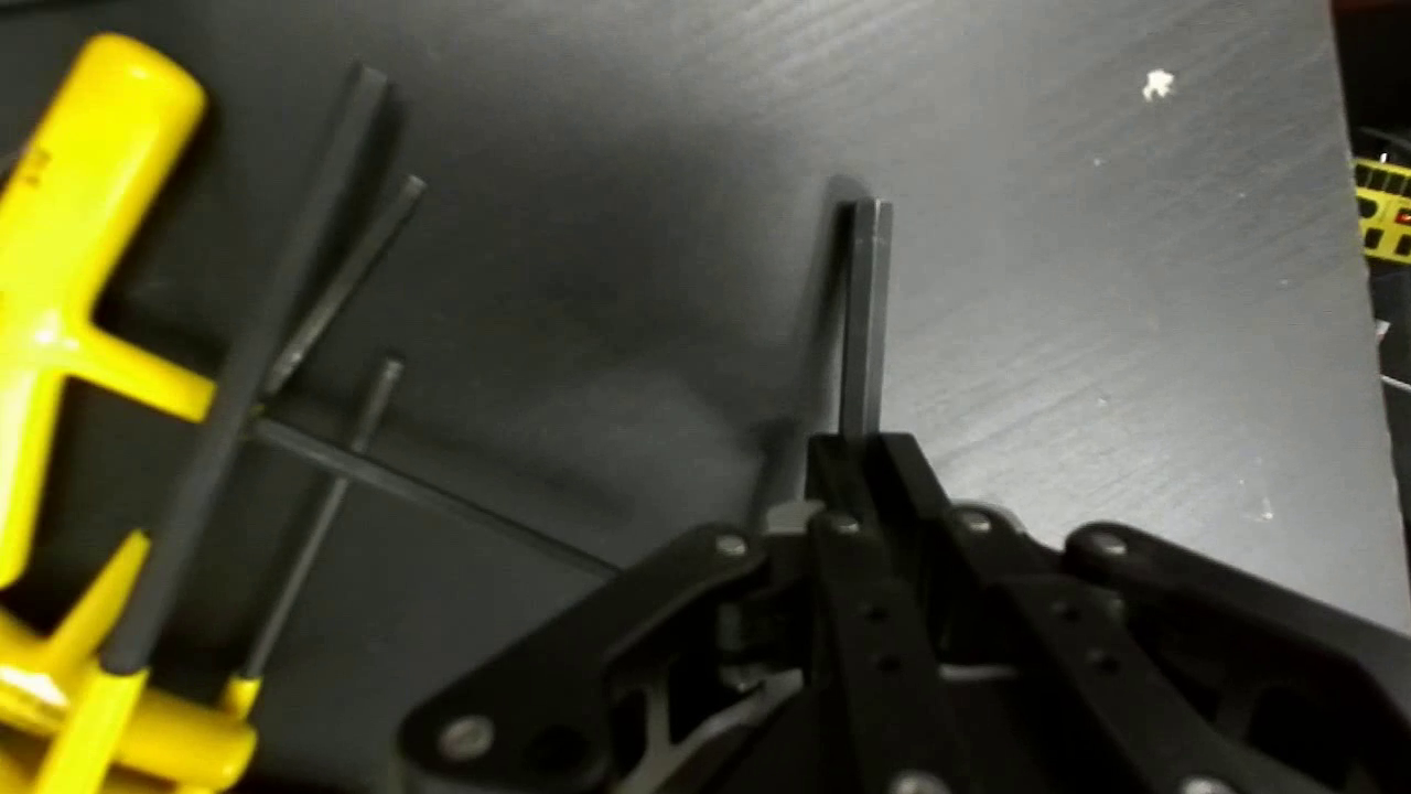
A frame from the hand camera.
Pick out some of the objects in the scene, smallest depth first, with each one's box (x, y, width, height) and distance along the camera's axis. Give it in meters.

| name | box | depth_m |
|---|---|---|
| yellow handle hex key | [0, 34, 213, 553] | 0.129 |
| yellow handle hex key | [32, 67, 356, 727] | 0.147 |
| yellow handle hex key | [175, 357, 230, 437] | 0.180 |

